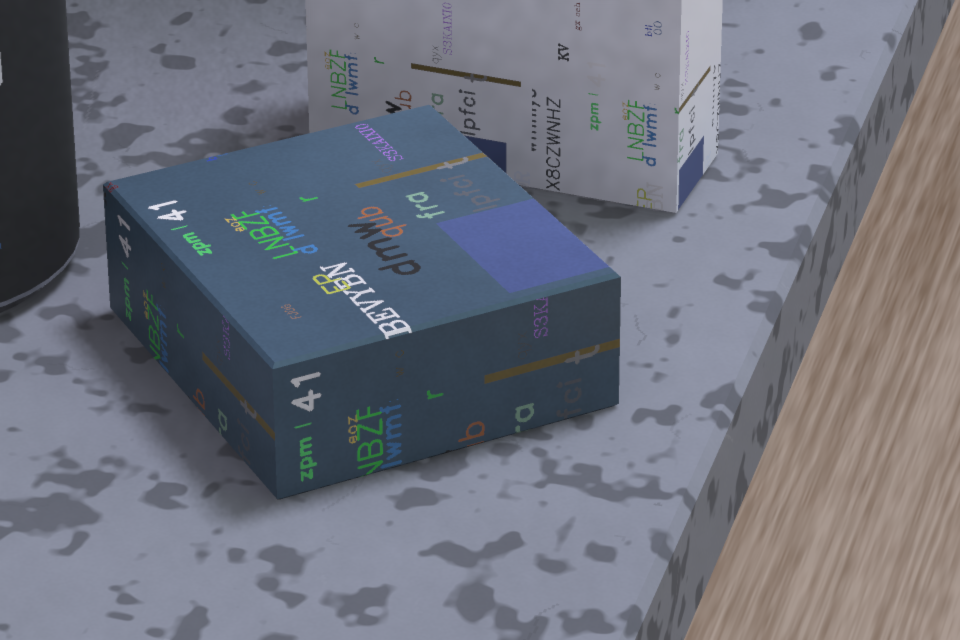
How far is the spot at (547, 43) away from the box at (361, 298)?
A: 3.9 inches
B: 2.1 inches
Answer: A
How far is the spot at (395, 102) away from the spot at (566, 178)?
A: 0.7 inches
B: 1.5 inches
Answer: B
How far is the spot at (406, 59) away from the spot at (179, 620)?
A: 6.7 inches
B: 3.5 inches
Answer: A
